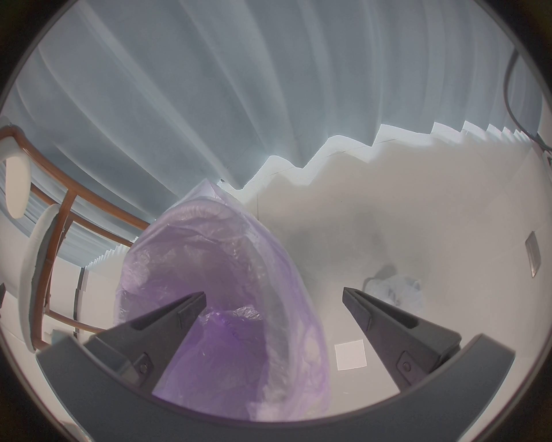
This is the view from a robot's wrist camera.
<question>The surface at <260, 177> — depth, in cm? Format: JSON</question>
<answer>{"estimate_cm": 48.8}</answer>
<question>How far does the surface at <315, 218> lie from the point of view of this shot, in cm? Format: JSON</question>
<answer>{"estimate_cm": 35.0}</answer>
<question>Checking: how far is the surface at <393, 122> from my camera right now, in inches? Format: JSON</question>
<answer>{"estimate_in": 13.0}</answer>
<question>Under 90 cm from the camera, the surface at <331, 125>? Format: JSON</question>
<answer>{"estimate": true}</answer>
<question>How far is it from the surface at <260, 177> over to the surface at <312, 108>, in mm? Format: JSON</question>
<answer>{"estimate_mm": 263}</answer>
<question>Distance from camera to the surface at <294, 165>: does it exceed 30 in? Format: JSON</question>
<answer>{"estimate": false}</answer>
